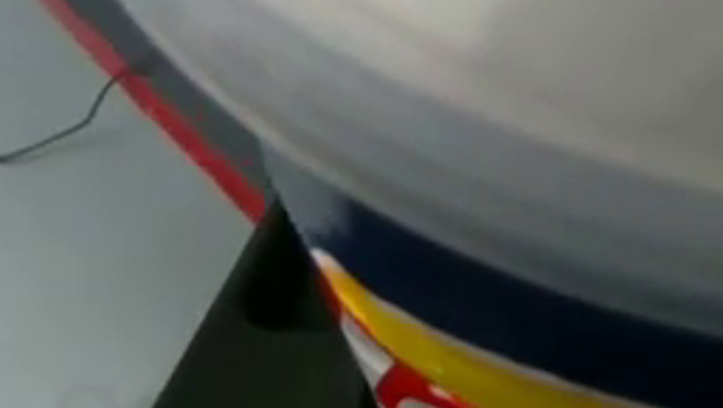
So how far is the surface at (201,136) from the surface at (52,122)?
A: 0.3m B: 0.5m
Answer: A
How far are the surface at (88,49) and the surface at (181,206) from each other?
A: 0.6m B: 0.2m C: 0.3m D: 1.0m
Answer: C
How far off is the surface at (181,294) from whoever took this picture?
A: 1.3m B: 0.9m
Answer: A
How far off is the surface at (52,122) from whoever took this picture?
A: 1.5m B: 0.6m C: 1.0m
Answer: A
